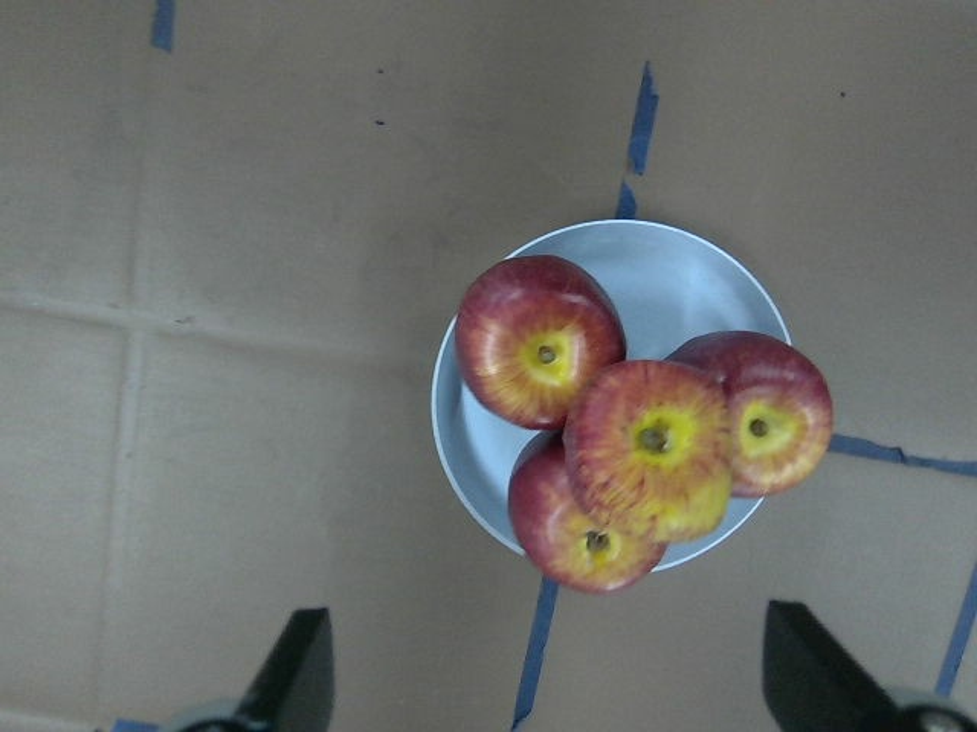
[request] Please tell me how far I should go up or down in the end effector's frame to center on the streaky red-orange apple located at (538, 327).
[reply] Up: 6.1cm
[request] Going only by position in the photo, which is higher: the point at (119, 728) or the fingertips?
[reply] The fingertips
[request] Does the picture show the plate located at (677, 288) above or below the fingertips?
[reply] Above
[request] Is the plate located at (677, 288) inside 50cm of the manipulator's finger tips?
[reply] Yes
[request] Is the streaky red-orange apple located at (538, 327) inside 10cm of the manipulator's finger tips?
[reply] No
